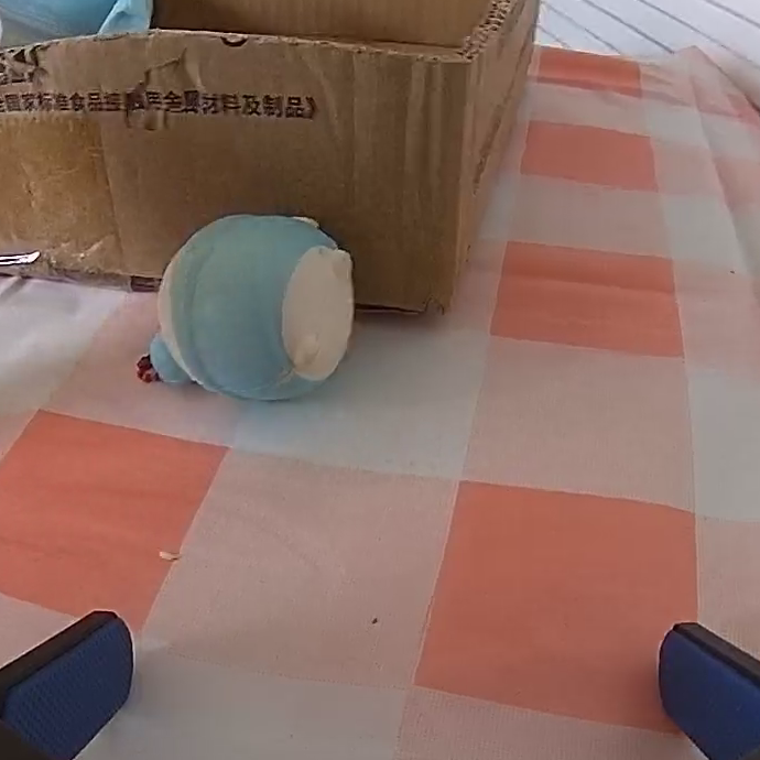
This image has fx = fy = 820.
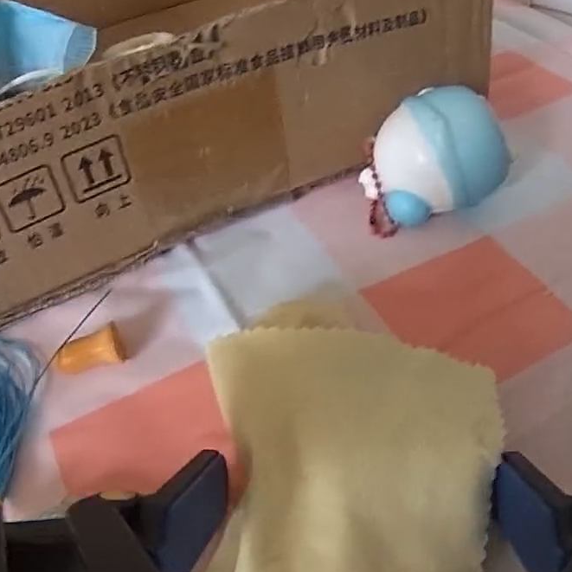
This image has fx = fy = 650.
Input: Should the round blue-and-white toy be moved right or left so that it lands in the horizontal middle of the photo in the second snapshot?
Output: left
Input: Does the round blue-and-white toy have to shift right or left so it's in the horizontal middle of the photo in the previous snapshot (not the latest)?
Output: right
